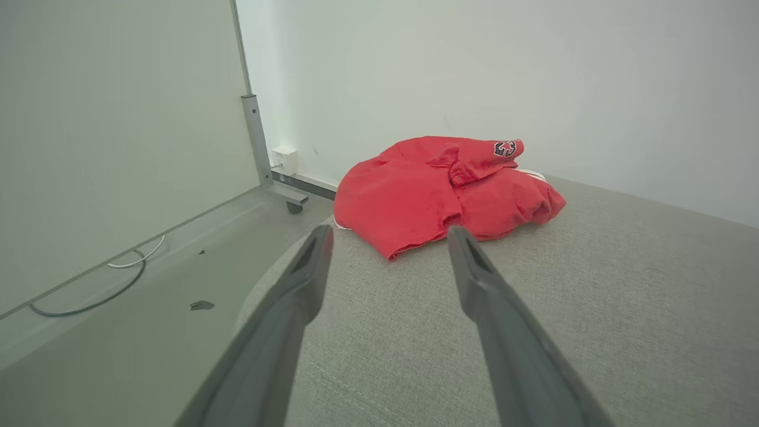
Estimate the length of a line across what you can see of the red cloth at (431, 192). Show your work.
Physical size ≈ 24.0 cm
Endpoints: (334, 212), (527, 173)
Size in the image = √((527 - 334)² + (212 - 173)²) = 197 px
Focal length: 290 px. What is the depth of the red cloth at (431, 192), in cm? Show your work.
Distance from the camera = focal length · physical size / size in the image = 290 · 24.0 / 197 = 35.3 cm
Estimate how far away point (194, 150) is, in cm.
77.9
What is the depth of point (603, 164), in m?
0.62
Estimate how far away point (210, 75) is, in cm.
74.7
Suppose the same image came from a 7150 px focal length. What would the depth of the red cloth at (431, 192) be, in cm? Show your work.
Distance from the camera = focal length · physical size / size in the image = 7150 · 24.0 / 197 = 871.1 cm
